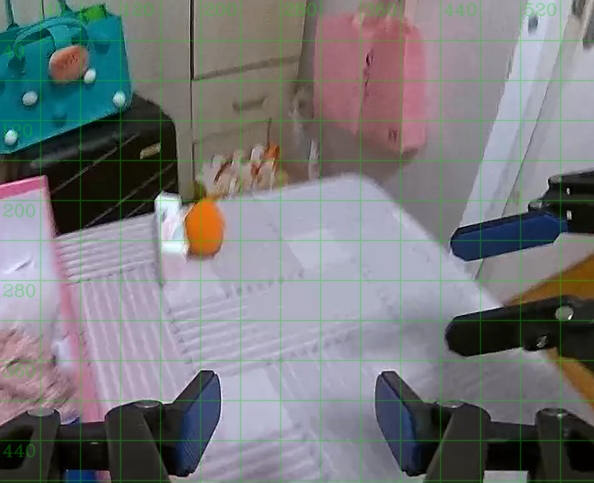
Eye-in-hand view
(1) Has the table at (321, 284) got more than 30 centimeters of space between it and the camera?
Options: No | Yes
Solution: Yes
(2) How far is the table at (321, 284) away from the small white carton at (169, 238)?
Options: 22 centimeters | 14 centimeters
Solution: 14 centimeters
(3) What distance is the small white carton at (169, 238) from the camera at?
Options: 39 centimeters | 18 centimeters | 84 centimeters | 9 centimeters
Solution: 39 centimeters
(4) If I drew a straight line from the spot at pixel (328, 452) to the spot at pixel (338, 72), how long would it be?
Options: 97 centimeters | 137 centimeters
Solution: 97 centimeters
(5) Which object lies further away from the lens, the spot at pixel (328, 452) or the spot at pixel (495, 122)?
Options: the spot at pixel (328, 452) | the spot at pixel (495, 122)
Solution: the spot at pixel (495, 122)
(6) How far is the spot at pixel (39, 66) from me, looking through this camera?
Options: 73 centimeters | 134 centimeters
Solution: 73 centimeters
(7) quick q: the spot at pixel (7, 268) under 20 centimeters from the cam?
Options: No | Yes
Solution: No
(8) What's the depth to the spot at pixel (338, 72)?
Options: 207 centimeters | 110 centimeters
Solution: 110 centimeters
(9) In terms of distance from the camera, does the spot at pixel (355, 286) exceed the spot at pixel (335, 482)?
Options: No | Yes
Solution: Yes
